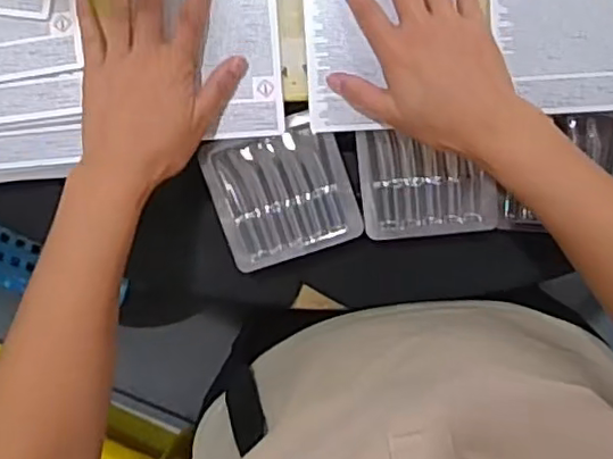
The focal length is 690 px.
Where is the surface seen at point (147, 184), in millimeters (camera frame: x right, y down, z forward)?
(-107, -30, 478)

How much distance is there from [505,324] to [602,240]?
112 mm

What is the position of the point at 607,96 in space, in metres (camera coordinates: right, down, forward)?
(0.225, -0.099, 0.499)

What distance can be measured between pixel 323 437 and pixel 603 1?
0.371 meters

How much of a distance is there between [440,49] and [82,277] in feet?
0.912

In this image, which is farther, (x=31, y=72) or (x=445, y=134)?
(x=31, y=72)

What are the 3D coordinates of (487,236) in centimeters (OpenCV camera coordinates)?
(15.4, 0.6, 57.3)

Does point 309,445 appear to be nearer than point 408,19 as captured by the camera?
Yes

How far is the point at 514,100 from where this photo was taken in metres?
0.450

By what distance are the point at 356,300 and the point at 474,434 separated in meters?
0.285

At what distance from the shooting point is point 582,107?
19.79 inches

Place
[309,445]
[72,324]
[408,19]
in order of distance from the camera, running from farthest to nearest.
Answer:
1. [408,19]
2. [72,324]
3. [309,445]

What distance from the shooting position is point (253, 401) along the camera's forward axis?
51.5cm

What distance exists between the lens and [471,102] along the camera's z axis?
451 millimetres

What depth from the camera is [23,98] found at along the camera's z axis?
0.520 metres

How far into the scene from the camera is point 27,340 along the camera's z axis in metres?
0.421

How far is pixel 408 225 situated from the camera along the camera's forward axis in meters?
0.538

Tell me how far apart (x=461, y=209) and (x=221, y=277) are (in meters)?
0.205

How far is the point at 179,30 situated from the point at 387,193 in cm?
19.5

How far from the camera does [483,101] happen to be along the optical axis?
44.9 cm

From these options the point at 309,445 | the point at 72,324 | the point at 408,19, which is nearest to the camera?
the point at 309,445

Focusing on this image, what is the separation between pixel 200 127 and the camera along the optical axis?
1.637ft

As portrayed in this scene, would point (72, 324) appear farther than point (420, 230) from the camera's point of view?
No
